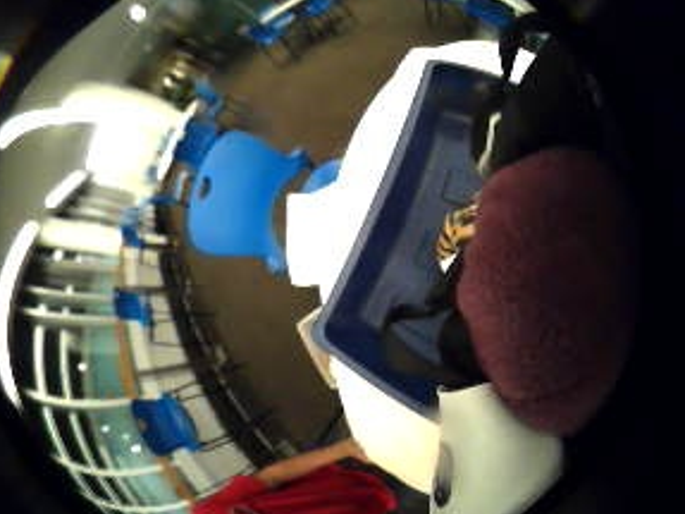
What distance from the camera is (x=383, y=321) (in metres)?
0.277

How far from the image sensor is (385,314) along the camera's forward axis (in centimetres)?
27.7

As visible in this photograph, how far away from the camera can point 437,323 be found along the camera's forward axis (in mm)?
251

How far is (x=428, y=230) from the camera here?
26.8 cm

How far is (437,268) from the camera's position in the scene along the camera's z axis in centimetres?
26.2

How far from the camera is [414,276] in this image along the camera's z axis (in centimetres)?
27.0

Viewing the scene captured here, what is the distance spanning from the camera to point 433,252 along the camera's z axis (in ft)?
0.870

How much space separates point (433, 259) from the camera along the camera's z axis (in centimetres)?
26.4

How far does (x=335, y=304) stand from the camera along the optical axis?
0.713ft
